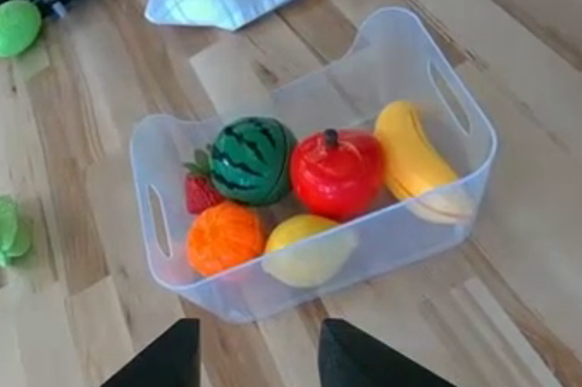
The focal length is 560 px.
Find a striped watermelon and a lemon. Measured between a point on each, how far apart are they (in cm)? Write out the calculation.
Striped watermelon: pixel (253, 157), depth ≈ 34.3 cm
Lemon: pixel (302, 255), depth ≈ 29.6 cm
Gap across the image ≈ 6.4 cm
Depth gap = 34.3 - 29.6 = 4.7 cm
Straight-line distance = √(gap across the image² + depth gap²) = √(6.4² + 4.7²) = 7.9 cm
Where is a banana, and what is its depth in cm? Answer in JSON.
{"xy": [421, 157], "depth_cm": 32.6}
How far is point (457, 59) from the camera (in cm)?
39.9
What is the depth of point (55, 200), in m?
0.487
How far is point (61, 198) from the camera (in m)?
0.486
